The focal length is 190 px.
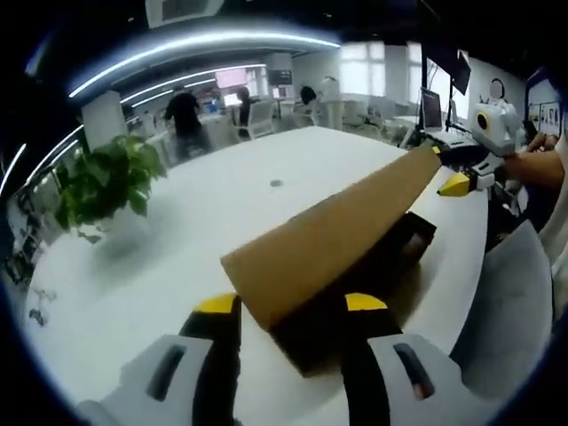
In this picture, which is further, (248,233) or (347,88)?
(347,88)

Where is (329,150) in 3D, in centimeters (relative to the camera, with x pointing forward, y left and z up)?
(80.0, -17.5, 27.4)

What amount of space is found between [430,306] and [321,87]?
171.89 inches

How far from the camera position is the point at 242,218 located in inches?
17.74

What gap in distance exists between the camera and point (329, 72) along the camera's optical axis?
4.443m

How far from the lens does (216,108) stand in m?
4.463

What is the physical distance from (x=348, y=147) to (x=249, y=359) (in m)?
0.868

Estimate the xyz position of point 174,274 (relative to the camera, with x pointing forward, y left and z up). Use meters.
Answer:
(0.317, 0.240, -0.130)

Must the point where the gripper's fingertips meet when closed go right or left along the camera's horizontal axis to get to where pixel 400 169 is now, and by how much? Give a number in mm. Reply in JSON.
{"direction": "right", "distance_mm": 117}

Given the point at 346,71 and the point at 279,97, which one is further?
the point at 346,71

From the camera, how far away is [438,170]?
60.5cm

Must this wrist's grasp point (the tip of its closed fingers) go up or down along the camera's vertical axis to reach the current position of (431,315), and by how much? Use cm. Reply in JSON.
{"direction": "down", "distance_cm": 11.9}

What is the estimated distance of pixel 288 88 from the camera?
338.0 cm

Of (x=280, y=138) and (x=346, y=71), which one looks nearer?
(x=280, y=138)

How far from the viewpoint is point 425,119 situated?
2.316ft

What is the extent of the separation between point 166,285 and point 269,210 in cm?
30.2

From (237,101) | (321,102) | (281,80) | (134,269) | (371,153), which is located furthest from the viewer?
(321,102)

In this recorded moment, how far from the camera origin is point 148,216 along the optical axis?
1.637 ft

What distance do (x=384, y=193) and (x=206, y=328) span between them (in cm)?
15.6

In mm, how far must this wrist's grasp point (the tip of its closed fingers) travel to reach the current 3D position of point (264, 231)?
291

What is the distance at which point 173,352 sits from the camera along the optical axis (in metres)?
0.045

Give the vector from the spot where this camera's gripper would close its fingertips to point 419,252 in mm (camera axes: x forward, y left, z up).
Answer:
(117, -206, -14)

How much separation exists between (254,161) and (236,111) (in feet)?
9.534

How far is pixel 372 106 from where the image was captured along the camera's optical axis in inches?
160.24

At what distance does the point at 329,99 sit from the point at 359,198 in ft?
14.130

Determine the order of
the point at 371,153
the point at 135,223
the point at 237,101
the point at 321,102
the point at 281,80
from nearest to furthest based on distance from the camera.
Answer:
the point at 135,223, the point at 371,153, the point at 237,101, the point at 281,80, the point at 321,102

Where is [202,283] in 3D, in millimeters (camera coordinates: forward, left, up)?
(303, 163, -133)
